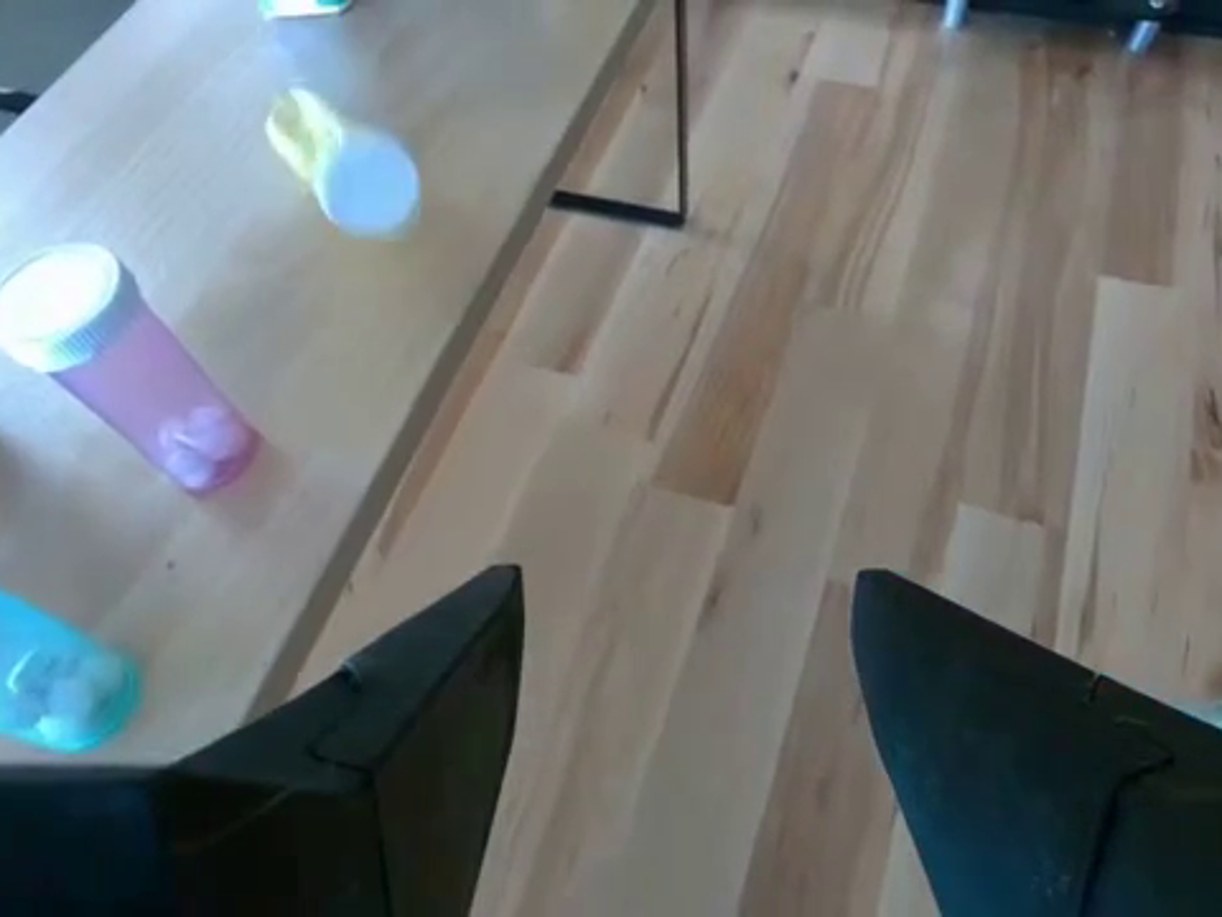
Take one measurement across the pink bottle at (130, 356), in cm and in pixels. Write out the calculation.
Real size ~ 6.3 cm
Opposite edges: (16, 270), (253, 450)
Size in pixels = sqrt((253 - 16)**2 + (450 - 270)**2) = 298 px
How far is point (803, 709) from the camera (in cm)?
31.1
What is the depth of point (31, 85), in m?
2.054
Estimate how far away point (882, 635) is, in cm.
9.7
